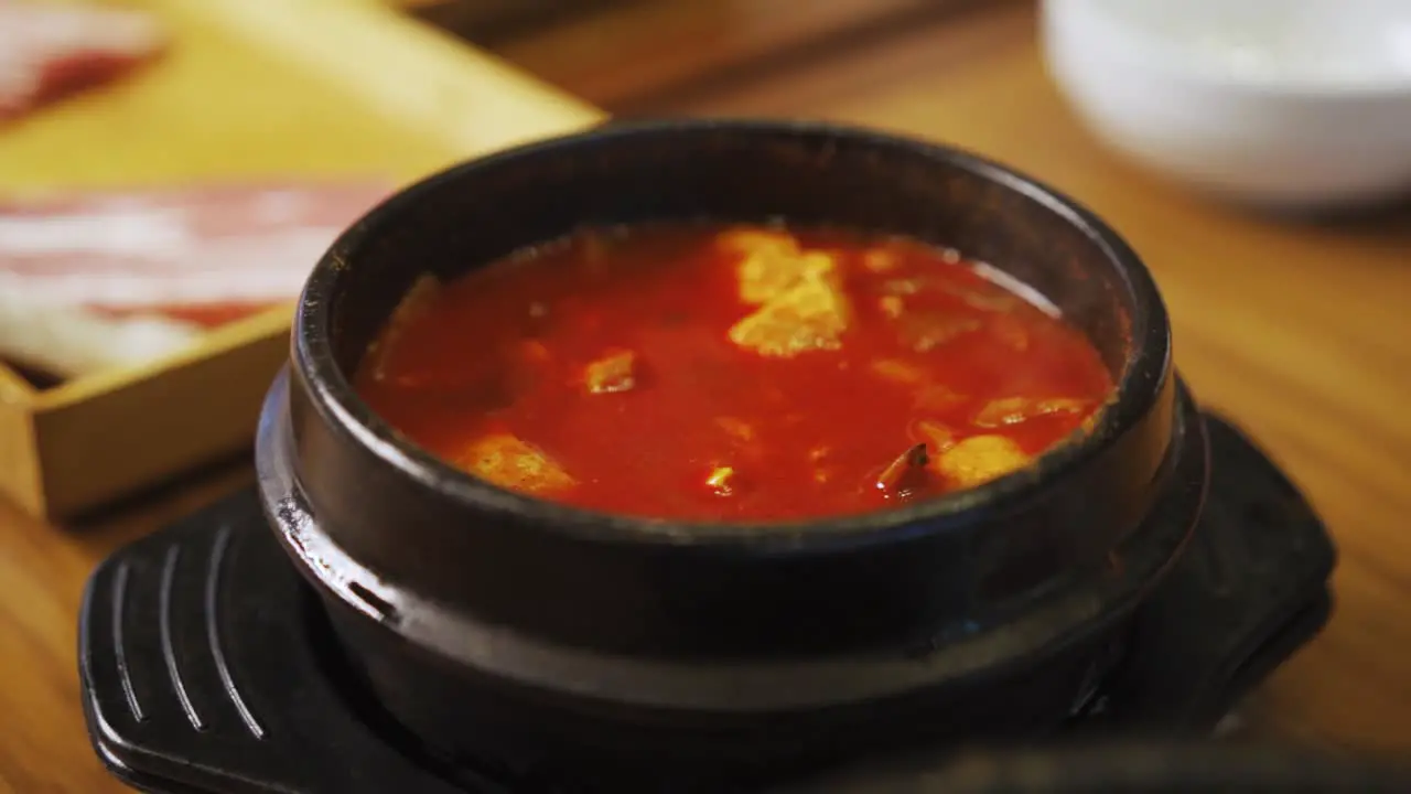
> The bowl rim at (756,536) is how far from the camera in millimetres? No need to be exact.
375
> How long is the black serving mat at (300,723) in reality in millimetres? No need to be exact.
235
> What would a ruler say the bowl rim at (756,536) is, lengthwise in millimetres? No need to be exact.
150
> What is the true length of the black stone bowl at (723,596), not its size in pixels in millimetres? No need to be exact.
156
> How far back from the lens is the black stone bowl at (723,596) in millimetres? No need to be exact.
379
